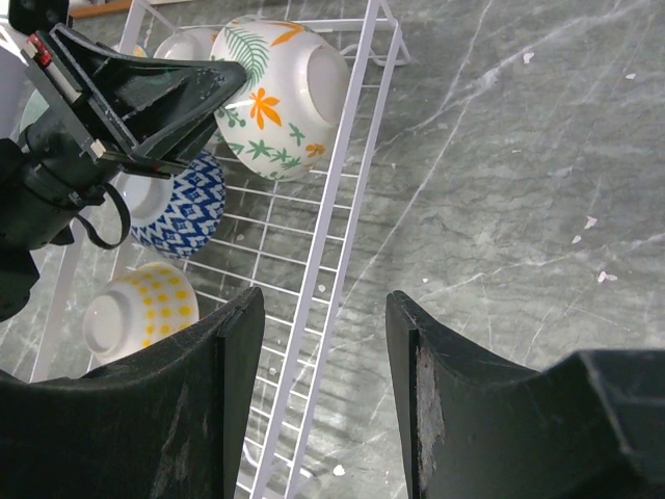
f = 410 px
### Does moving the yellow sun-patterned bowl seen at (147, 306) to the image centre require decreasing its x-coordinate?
no

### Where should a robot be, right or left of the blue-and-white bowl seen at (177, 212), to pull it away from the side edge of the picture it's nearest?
right

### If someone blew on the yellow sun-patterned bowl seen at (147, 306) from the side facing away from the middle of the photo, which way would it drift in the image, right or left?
right

